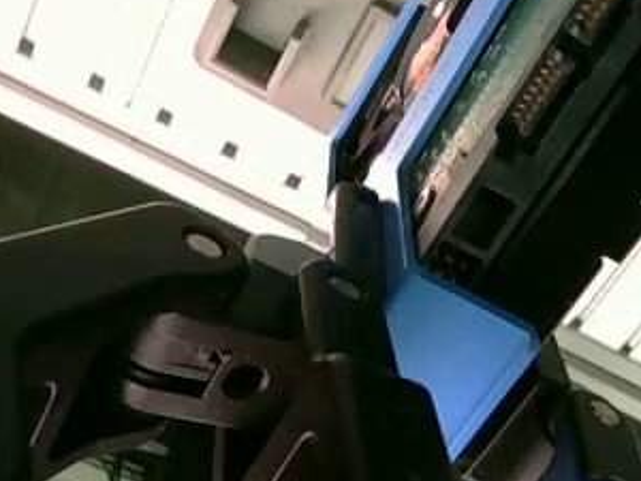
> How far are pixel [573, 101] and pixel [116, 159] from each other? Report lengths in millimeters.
approx. 401 millimeters
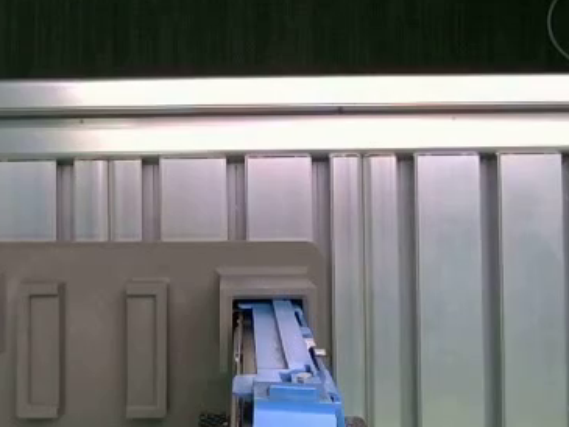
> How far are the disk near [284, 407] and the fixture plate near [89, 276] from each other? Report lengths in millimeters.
approx. 165 millimeters
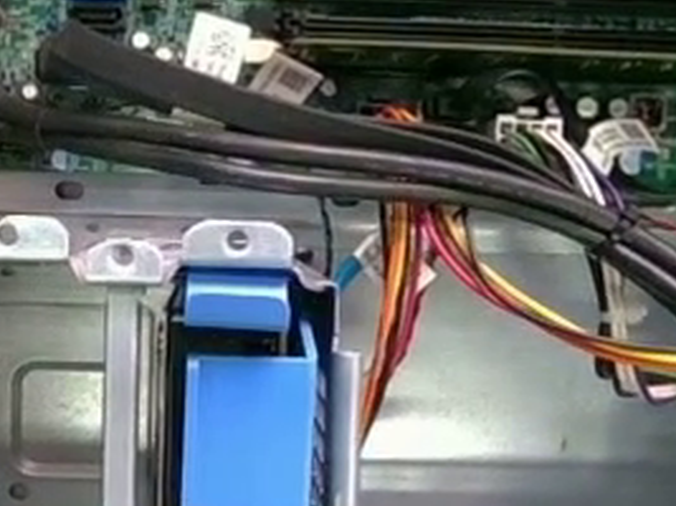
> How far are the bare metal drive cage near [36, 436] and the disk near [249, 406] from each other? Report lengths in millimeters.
approx. 169 millimeters
